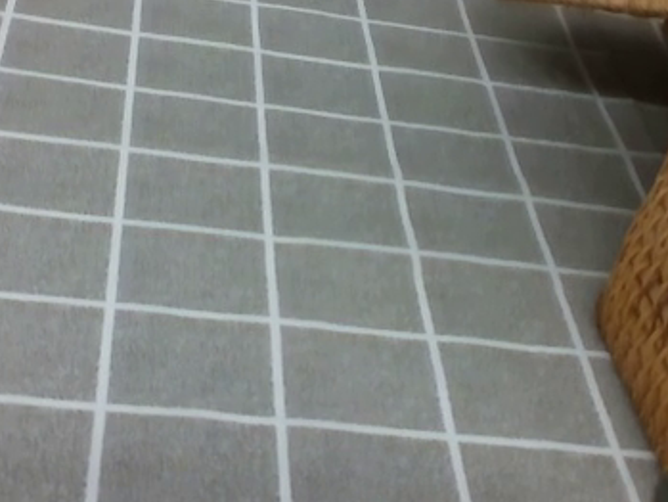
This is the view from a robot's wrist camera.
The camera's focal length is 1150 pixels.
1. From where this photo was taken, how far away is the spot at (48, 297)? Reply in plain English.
Somewhere near 32.9 cm.
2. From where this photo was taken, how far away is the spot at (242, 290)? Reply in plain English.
Somewhere near 35.0 cm.
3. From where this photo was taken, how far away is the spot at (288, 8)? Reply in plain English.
Somewhere near 49.0 cm.
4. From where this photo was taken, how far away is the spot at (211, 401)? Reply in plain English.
Somewhere near 31.3 cm.
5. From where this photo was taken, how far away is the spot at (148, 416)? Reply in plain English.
Somewhere near 30.4 cm.
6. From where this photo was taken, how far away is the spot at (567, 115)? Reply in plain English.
Somewhere near 47.5 cm.
